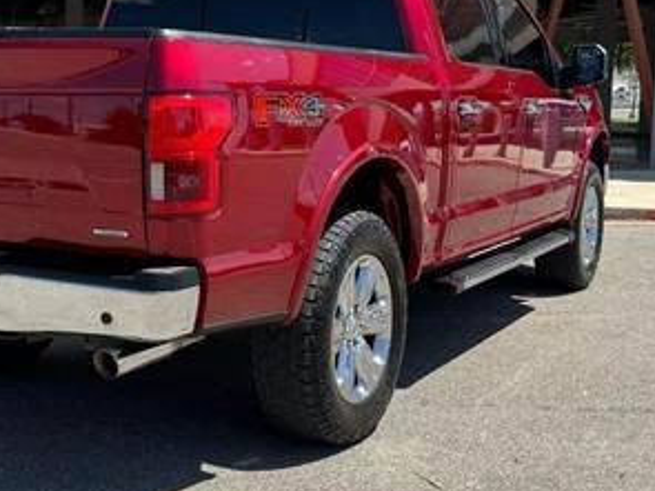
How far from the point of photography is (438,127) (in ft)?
16.1

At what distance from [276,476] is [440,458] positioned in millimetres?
698

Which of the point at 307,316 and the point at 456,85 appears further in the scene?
the point at 456,85

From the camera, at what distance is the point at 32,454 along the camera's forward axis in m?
4.09

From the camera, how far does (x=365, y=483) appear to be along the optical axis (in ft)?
13.1

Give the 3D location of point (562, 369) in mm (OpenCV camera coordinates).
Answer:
(1204, 643, 5717)

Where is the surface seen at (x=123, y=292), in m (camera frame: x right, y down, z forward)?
(-0.64, 0.15, 3.26)

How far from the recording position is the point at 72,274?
11.1ft

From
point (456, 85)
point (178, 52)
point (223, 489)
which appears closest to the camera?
point (178, 52)

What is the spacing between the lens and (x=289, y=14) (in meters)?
5.17

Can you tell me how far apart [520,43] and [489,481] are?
319 centimetres

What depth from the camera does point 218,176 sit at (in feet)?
11.1

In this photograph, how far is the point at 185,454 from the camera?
418cm

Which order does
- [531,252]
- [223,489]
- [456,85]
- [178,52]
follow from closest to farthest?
[178,52], [223,489], [456,85], [531,252]

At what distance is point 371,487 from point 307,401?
39 centimetres

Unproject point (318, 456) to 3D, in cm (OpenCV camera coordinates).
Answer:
(-4, 83, 422)

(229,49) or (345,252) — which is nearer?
(229,49)

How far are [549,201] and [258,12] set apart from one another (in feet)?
8.16

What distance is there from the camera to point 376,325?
4.47 metres

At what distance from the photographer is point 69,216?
3471 mm

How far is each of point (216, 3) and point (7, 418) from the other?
2311 mm

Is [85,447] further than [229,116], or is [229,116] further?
[85,447]

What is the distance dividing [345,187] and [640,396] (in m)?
1.93
